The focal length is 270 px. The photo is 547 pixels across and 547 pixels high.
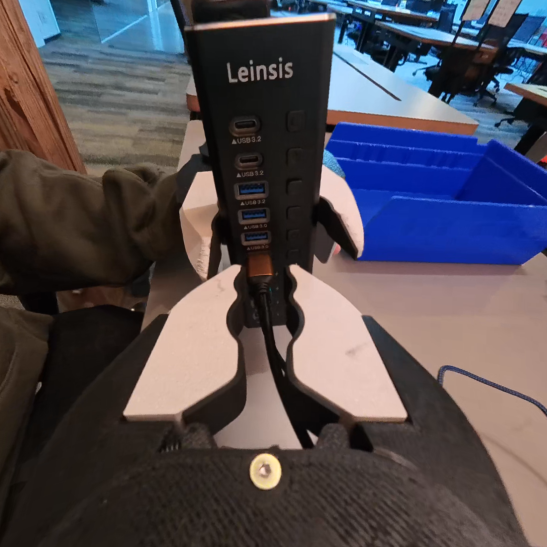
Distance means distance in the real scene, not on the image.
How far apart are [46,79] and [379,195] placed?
79.0 cm

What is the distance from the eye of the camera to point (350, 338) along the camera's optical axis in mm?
85

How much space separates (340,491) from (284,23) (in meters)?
0.134

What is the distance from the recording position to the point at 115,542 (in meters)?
0.039

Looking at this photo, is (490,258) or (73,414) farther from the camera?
(490,258)

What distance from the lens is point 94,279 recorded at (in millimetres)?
270

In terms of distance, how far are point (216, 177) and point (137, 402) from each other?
9.9cm

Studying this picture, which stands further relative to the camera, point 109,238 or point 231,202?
point 109,238

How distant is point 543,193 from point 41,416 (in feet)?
2.112

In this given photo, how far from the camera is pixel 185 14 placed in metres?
0.941

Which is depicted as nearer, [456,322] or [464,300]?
[456,322]

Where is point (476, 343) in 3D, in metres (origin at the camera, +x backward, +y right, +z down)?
(-0.296, 0.221, 0.078)

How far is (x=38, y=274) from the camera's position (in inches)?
10.16

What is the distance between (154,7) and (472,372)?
21.250ft

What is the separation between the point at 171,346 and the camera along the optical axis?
0.261 ft

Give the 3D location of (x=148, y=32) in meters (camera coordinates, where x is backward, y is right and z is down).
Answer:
(-4.434, -2.018, -3.865)

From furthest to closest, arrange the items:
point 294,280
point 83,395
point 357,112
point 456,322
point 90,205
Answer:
point 357,112 > point 456,322 > point 90,205 > point 294,280 > point 83,395

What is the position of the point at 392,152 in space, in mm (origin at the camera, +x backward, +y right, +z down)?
(-464, 198, -200)

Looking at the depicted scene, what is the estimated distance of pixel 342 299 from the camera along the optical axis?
0.103 meters

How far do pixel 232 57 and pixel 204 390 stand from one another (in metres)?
0.112

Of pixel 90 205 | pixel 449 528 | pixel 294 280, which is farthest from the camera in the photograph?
pixel 90 205

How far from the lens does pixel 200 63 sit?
9.9cm

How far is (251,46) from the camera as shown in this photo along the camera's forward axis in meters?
0.098
